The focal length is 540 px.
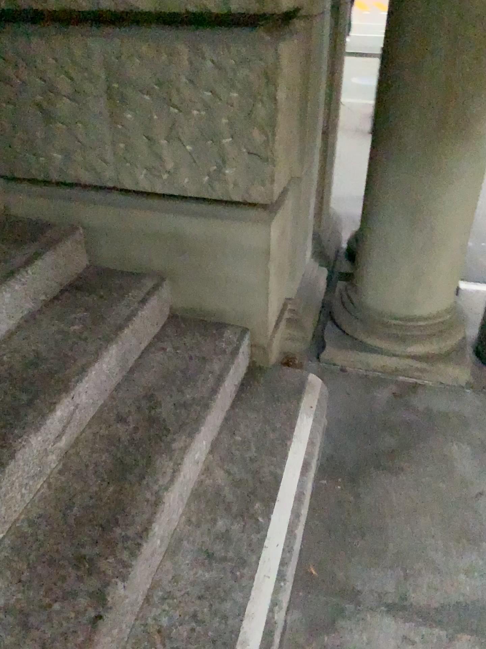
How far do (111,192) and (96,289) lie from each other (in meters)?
0.34

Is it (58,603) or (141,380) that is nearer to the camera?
(58,603)

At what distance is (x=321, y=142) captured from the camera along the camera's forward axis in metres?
2.52

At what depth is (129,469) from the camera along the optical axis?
138cm

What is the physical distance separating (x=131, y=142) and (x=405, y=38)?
909 mm

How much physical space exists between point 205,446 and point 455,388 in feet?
3.56

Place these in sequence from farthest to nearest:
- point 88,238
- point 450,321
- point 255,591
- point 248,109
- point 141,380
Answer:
1. point 450,321
2. point 88,238
3. point 141,380
4. point 248,109
5. point 255,591

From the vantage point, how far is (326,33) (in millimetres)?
2260

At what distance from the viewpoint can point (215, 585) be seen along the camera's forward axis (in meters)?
1.28

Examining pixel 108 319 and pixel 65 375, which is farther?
pixel 108 319

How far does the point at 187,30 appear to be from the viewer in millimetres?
1510

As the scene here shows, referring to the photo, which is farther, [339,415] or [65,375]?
[339,415]

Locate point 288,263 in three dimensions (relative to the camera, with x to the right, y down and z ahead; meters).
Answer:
(0.19, -0.21, 2.13)

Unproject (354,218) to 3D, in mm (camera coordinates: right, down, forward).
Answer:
(630, -556, 3004)

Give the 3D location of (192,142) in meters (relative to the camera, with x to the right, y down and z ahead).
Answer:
(-0.15, -0.53, 1.63)

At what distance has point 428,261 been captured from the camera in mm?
2025

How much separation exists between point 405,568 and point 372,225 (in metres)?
1.20

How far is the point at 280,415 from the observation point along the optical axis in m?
1.75

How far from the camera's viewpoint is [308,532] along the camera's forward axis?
1.56 meters

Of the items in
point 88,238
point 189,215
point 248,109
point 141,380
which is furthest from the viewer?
point 88,238

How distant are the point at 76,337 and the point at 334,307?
1.14 metres

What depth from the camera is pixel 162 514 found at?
1.32m

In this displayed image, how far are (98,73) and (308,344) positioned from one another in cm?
134
